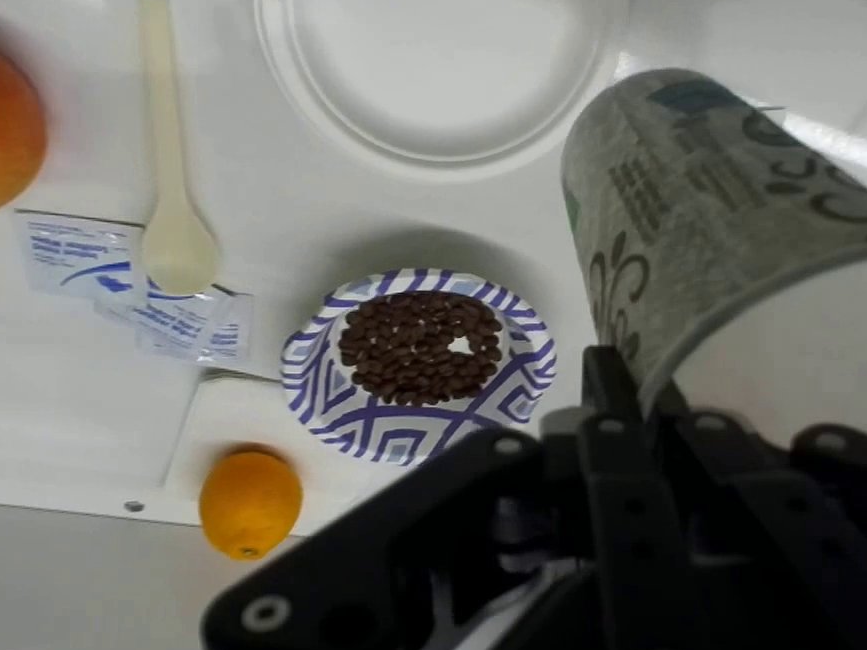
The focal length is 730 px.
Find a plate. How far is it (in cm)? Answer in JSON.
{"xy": [445, 44], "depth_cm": 31.4}
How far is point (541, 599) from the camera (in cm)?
9.2
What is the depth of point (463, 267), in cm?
39.8
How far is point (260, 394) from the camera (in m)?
0.440
